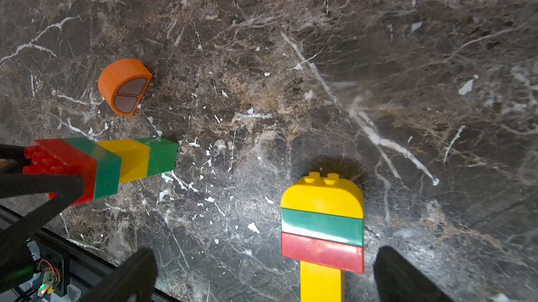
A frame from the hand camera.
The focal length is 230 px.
I want to know the distance between the gripper fingertips and the green square brick located at (108,167). [metres] Answer in JSON.

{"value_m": 0.16}

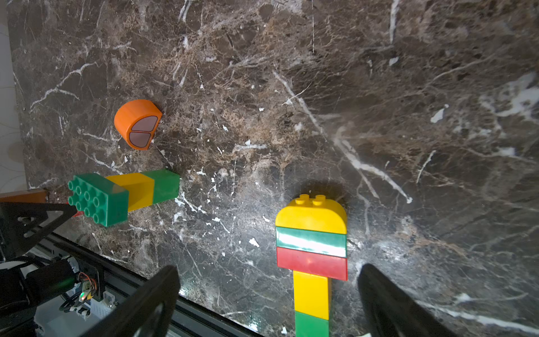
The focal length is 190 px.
I want to know the distance between the gripper fingertips and the marble located at (371,103). [metres] Answer in JSON.

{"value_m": 0.16}

